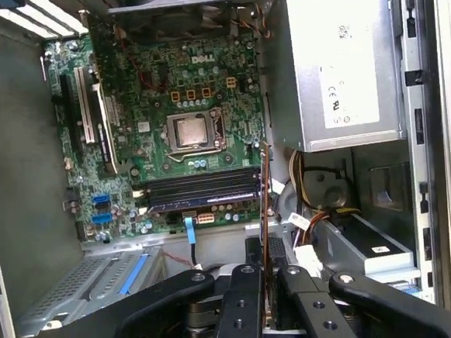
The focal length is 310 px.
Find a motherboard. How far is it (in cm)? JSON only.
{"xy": [161, 120], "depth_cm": 36.8}
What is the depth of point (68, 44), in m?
0.352
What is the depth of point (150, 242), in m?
0.396
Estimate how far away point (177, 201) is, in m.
0.368
